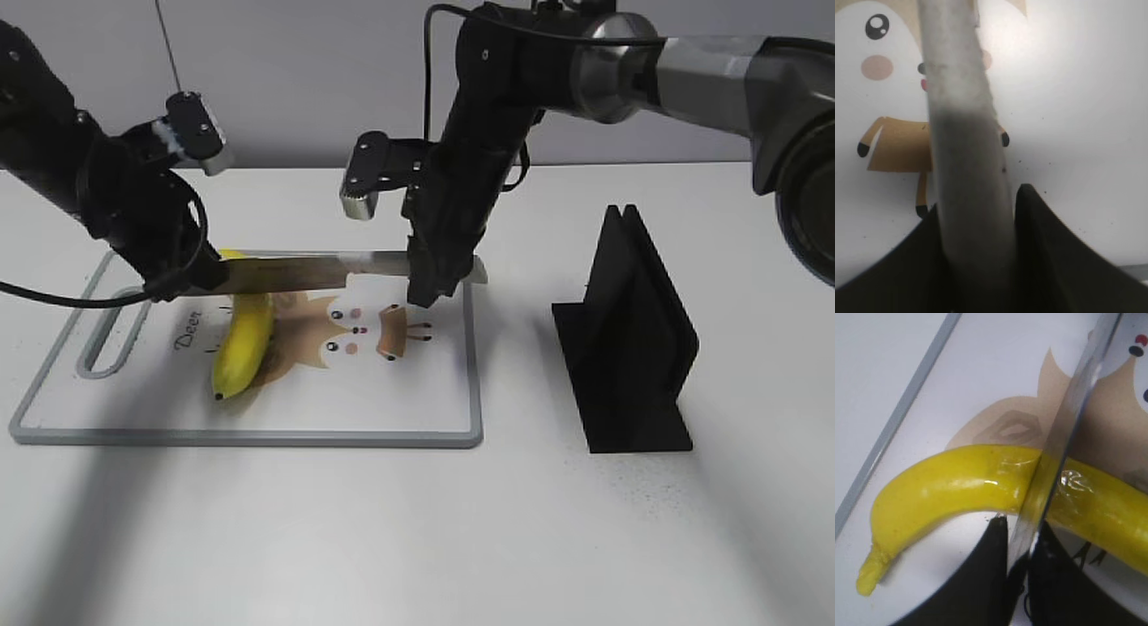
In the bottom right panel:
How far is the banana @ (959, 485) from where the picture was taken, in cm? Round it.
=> 14
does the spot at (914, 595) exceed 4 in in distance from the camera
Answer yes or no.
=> Yes
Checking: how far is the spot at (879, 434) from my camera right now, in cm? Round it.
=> 18
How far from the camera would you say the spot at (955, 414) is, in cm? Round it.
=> 18
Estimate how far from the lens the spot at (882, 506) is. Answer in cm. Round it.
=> 15
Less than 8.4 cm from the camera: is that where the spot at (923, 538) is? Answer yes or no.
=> No
